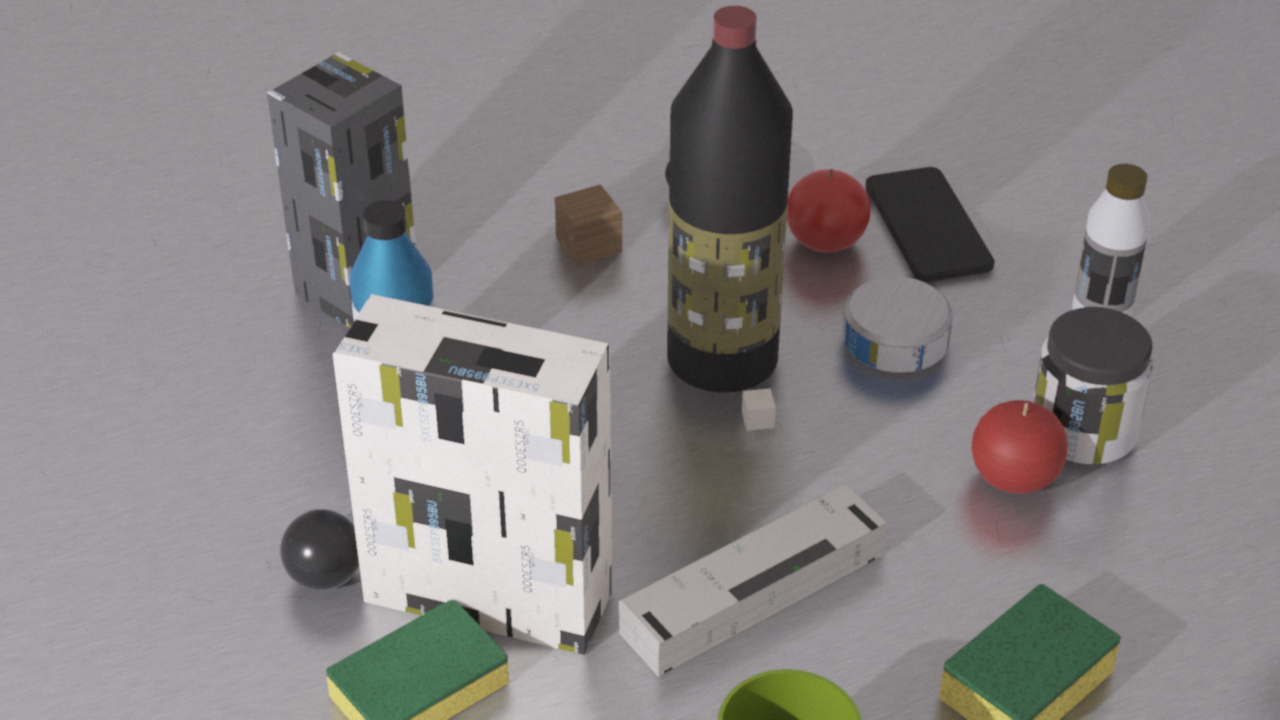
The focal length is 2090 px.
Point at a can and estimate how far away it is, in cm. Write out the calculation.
Pixel: (897, 324)
Opposite edges: (843, 319), (950, 330)
Apparent size = √((950 − 843)² + (330 − 319)²) = 108 px
Real size ≈ 8.3 cm
Depth = focal length × real size / apparent size = 2090 × 8.3 / 108 = 160.6 cm
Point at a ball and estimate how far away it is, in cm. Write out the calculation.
Pixel: (320, 550)
Opposite edges: (313, 510), (323, 590)
Apparent size = √((323 − 313)² + (590 − 510)²) = 81 px
Real size ≈ 5.5 cm
Depth = focal length × real size / apparent size = 2090 × 5.5 / 81 = 141.9 cm
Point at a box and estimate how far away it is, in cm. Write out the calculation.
Pixel: (336, 171)
Opposite edges: (282, 198), (409, 180)
Apparent size = √((409 − 282)² + (198 − 180)²) = 128 px
Real size ≈ 9.9 cm
Depth = focal length × real size / apparent size = 2090 × 9.9 / 128 = 161.6 cm
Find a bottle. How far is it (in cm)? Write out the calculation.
Pixel: (727, 212)
Opposite edges: (669, 197), (787, 199)
Apparent size = √((787 − 669)² + (199 − 197)²) = 118 px
Real size ≈ 8.7 cm
Depth = focal length × real size / apparent size = 2090 × 8.7 / 118 = 154.1 cm
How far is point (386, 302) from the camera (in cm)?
134.0
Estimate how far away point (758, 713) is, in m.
1.313
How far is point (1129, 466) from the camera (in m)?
1.558
